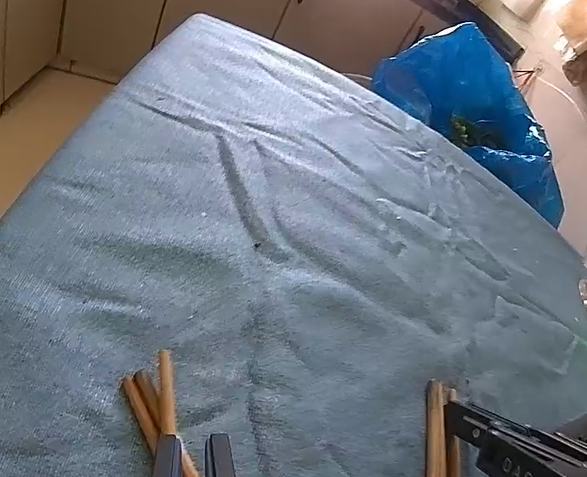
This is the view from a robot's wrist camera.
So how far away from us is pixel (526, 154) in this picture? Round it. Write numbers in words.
twenty-seven inches

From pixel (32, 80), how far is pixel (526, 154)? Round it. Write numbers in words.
sixty-two inches

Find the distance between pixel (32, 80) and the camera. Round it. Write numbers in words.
fifty-four inches

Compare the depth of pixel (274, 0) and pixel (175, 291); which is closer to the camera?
pixel (175, 291)

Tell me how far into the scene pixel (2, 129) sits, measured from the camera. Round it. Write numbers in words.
forty-six inches

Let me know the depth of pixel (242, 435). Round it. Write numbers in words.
seven inches

